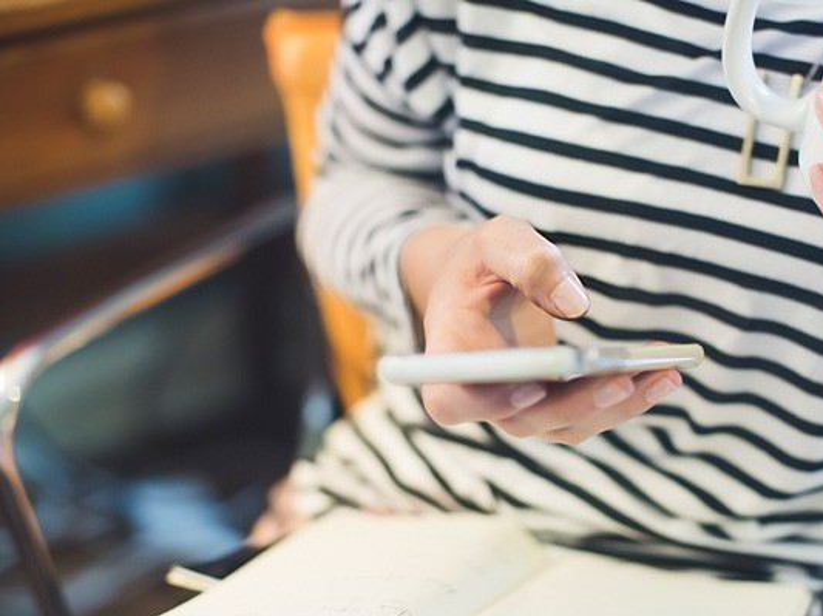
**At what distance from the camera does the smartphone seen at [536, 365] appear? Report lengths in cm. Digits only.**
74.2

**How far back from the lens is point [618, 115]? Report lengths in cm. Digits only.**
97.4

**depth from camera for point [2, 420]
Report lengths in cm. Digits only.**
110.1

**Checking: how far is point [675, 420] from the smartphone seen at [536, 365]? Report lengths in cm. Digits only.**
29.1

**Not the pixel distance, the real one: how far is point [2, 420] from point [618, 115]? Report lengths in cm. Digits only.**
43.9

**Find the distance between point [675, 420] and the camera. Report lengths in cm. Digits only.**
102.0

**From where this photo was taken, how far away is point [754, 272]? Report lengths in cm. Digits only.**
95.4

